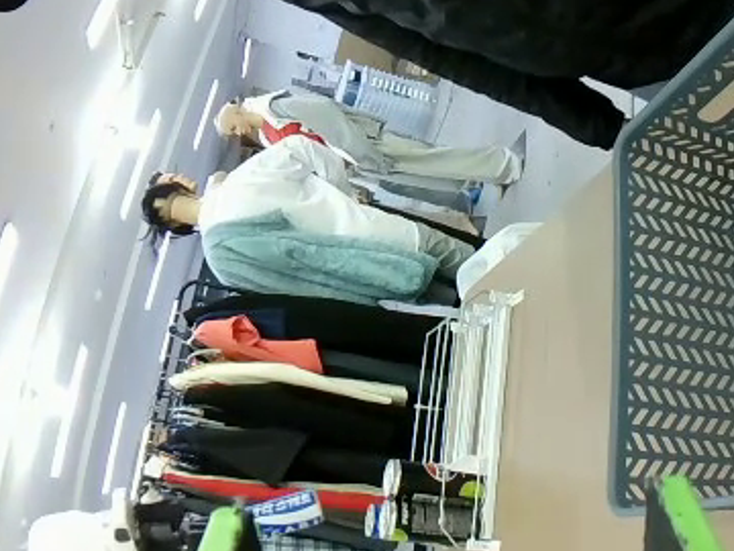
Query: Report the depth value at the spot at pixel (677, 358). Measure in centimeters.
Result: Estimated at 51.3 cm.
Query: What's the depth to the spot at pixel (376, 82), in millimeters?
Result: 4787 mm from the camera.
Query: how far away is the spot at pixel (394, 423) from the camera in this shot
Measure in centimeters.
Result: It's about 179.7 cm away.
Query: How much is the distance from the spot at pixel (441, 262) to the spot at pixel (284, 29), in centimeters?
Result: About 390.4 cm, straight-line.
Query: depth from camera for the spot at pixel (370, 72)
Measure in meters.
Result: Around 4.839 m.
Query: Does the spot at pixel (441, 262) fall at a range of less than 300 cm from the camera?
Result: yes
